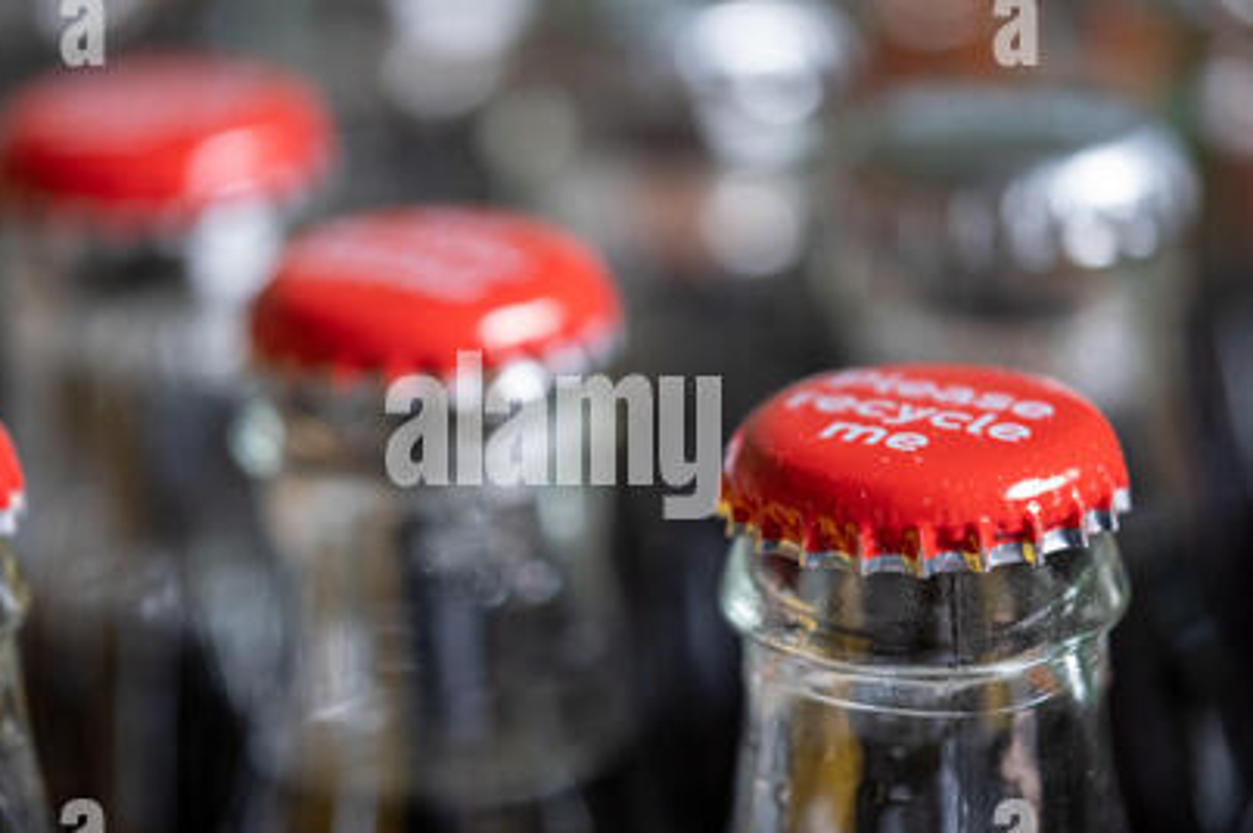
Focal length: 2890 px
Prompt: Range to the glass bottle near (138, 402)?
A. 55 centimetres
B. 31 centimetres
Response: B

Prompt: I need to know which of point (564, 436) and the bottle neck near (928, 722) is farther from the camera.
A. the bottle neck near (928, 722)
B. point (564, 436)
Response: B

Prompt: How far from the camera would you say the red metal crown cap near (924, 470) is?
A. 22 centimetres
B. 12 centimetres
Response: A

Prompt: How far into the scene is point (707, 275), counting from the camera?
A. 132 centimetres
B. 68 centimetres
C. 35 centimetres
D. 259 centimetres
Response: C

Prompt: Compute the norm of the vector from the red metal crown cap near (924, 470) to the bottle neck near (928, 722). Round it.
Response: 2 centimetres.

